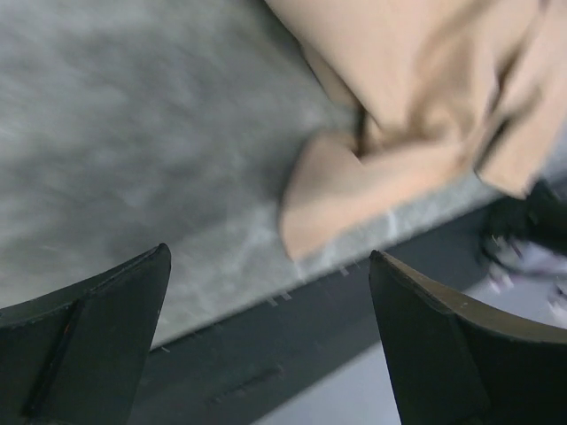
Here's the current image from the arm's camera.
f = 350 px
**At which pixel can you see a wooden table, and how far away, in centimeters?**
not found

**Distance from the spot at pixel x=250, y=91 to the spot at pixel x=204, y=182?**
5.0 centimeters

**Report the point-to-point distance between the spot at pixel x=446, y=141 and the spot at pixel x=462, y=261.**
19.5 centimeters

**How far back from the lens is the tan t-shirt at pixel x=354, y=189?**
22.1 centimeters

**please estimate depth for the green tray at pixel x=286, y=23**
no green tray visible

